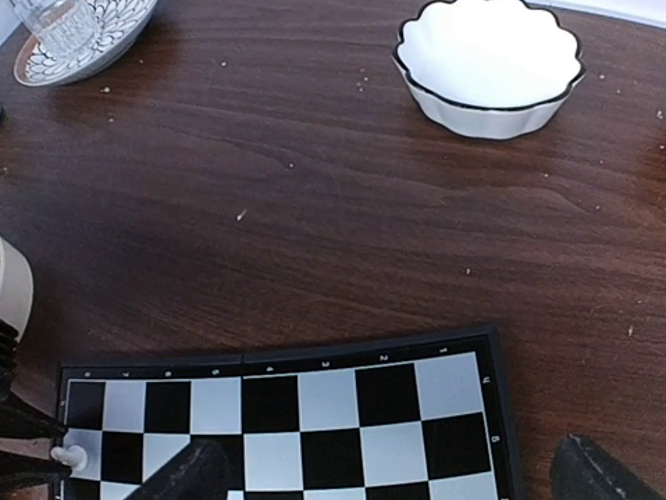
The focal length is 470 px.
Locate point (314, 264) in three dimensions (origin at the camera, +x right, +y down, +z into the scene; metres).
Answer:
(-0.011, 0.009, 0.300)

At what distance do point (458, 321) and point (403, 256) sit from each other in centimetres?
5.4

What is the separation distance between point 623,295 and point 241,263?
0.804 feet

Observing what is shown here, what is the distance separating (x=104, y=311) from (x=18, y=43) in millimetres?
546

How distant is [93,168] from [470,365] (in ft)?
1.157

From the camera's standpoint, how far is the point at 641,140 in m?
0.294

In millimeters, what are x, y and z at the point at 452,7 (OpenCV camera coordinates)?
(94, -196, 337)

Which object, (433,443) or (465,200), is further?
(465,200)

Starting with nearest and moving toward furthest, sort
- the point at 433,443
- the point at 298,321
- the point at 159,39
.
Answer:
1. the point at 433,443
2. the point at 298,321
3. the point at 159,39

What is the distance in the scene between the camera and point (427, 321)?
0.880 ft

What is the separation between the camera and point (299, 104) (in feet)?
1.214

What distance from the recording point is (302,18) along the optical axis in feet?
1.411

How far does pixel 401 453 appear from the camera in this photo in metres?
0.221

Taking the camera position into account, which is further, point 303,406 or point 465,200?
point 465,200

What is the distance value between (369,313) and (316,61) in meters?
0.237

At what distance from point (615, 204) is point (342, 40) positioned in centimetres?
27.4

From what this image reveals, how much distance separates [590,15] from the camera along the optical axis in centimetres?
36.8

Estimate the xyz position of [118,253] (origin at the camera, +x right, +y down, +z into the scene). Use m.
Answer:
(-0.164, 0.005, 0.336)

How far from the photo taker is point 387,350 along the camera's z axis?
249 mm

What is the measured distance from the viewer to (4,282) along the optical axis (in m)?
0.304

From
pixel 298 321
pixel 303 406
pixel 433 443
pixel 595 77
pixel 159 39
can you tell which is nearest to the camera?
pixel 433 443

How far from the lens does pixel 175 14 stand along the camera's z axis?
1.604 ft

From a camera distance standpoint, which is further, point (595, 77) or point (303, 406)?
point (595, 77)
